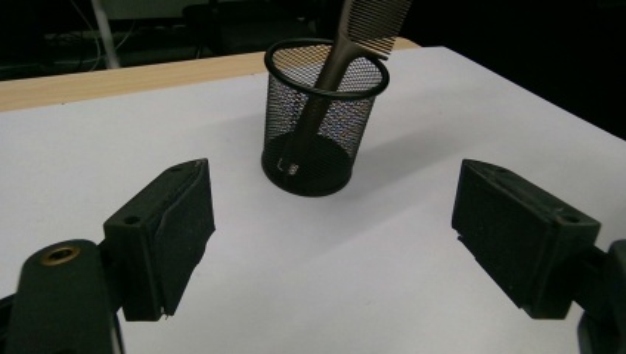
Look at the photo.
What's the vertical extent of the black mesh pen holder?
I'd say 3.9 inches.
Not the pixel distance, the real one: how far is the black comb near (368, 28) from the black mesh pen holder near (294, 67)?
Looks like 2.5 inches.
